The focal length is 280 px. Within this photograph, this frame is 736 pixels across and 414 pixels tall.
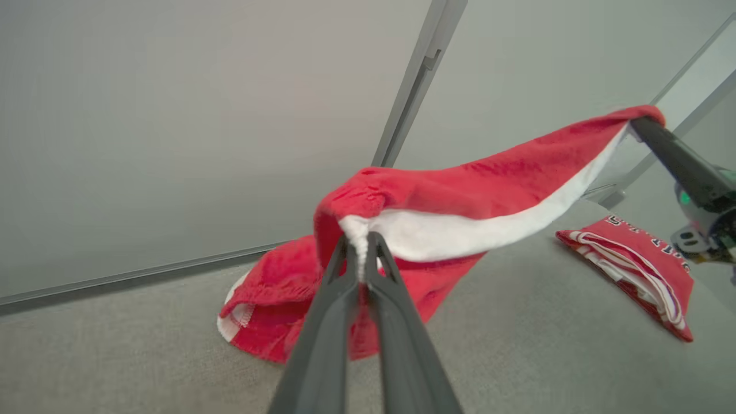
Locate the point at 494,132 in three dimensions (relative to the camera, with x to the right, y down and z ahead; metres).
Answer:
(0.300, -0.162, 0.667)

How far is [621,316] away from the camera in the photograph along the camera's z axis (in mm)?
370

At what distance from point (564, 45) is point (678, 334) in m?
0.533

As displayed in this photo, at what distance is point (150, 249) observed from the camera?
449mm

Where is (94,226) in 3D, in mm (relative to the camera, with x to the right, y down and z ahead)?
(-377, 36, 376)

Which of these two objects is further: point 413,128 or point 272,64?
point 413,128

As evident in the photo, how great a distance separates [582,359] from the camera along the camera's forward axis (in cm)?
29.4

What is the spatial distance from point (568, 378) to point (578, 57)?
64.1 cm

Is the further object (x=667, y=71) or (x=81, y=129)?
(x=667, y=71)

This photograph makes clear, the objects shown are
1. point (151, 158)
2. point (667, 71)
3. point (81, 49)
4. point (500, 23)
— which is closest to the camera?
point (81, 49)

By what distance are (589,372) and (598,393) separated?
0.81 inches

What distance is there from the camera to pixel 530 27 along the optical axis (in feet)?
1.585

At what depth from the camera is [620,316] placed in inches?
14.54

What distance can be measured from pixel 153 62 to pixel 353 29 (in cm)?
22.9

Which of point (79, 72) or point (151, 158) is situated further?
point (151, 158)

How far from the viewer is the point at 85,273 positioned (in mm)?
418

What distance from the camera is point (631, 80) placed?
751mm

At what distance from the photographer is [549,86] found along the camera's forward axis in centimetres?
62.8

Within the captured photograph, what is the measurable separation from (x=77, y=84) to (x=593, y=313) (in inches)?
25.46

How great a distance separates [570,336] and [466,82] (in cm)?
42.5

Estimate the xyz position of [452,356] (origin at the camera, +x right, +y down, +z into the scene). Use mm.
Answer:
(77, 142, 255)

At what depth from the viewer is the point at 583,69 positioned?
2.076 ft

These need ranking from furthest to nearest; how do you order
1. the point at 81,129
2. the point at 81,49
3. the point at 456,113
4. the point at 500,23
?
1. the point at 456,113
2. the point at 500,23
3. the point at 81,129
4. the point at 81,49
